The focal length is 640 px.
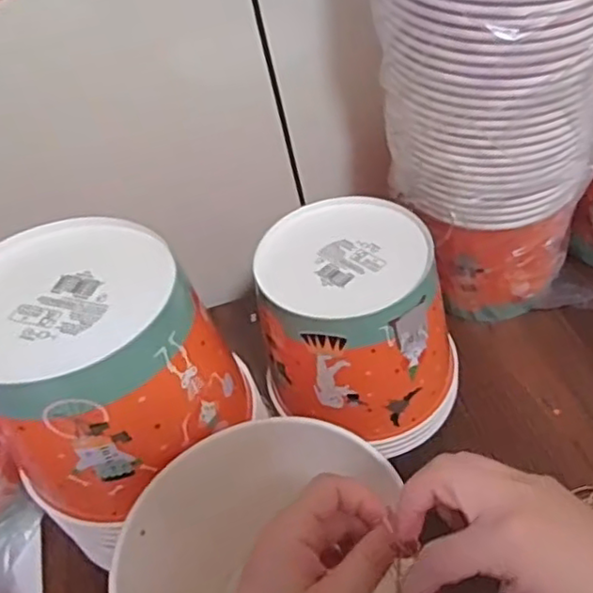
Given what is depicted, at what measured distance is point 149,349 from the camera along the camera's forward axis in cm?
37.8

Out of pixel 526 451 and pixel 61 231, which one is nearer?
pixel 61 231

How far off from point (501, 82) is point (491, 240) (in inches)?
5.65

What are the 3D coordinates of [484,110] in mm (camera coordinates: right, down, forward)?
(129, -126, 430)

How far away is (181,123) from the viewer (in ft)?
2.147

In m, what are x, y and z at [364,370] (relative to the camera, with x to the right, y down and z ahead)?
(0.051, 0.053, 0.459)

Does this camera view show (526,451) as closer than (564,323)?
Yes

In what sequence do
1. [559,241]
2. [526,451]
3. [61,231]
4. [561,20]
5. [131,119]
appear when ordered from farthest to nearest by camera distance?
[131,119] > [559,241] > [526,451] > [61,231] > [561,20]

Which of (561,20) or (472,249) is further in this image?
(472,249)

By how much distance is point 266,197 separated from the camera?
2.231ft

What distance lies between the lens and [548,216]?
1.658 ft

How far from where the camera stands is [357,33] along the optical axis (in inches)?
21.40

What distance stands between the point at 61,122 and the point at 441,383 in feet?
1.294

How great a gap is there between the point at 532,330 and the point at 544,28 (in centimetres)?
29.5

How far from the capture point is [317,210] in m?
0.530

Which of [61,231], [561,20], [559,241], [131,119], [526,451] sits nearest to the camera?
[561,20]

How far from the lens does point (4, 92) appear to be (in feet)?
1.944

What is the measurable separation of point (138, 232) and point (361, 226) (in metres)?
0.166

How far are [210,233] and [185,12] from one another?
0.196 metres

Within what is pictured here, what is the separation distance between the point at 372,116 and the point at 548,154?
0.593ft

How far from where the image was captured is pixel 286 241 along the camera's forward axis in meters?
0.508

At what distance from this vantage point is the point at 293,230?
517mm

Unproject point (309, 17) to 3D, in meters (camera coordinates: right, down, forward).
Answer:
(0.016, -0.221, 0.539)
